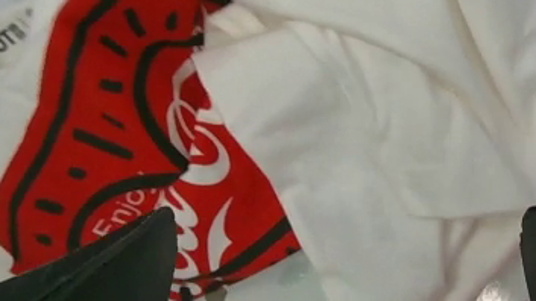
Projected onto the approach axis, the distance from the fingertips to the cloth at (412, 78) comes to 117 millimeters.
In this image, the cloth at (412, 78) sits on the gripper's right.
